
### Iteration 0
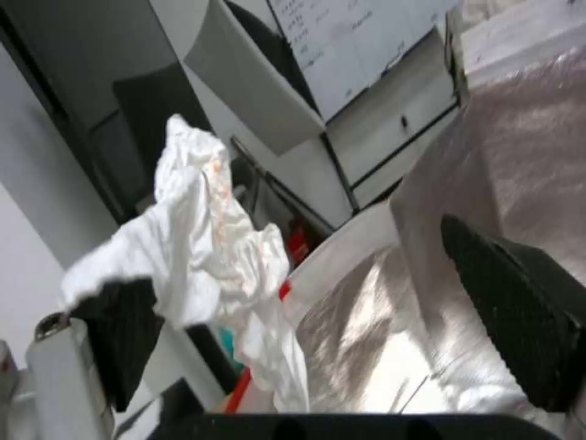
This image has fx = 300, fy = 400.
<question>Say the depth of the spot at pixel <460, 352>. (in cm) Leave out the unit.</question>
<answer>32.5</answer>
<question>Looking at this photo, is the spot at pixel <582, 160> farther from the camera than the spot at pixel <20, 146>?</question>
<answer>no</answer>
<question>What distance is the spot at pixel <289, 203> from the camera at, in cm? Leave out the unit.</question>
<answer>281.1</answer>

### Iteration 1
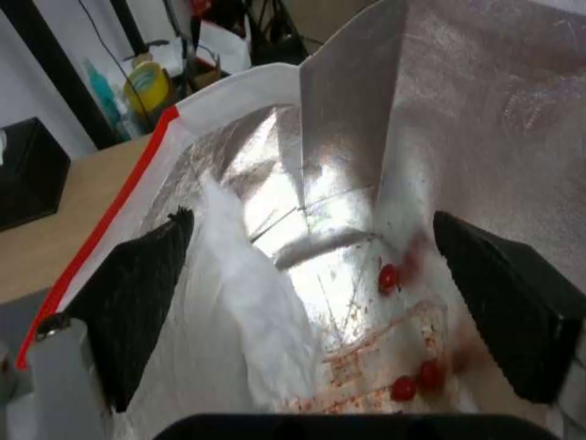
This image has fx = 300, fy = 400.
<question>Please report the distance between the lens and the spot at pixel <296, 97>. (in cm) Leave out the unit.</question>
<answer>25.4</answer>
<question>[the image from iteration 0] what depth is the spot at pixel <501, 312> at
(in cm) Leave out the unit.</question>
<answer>9.0</answer>
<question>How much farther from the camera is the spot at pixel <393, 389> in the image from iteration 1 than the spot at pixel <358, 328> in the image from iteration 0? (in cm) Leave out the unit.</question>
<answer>8.3</answer>
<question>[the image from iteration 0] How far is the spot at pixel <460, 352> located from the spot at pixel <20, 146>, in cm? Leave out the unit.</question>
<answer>88.3</answer>
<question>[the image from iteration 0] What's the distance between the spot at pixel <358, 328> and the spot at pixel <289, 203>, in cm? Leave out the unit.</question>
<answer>254.1</answer>
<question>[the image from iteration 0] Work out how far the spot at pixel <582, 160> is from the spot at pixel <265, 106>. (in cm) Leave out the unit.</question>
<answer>146.6</answer>
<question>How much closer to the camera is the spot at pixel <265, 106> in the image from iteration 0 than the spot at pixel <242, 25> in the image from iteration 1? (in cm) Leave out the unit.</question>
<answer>60.0</answer>
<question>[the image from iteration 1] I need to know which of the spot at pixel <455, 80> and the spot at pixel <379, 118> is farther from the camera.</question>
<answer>spot at pixel <379, 118></answer>
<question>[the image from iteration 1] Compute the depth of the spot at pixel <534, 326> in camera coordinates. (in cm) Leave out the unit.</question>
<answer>7.6</answer>
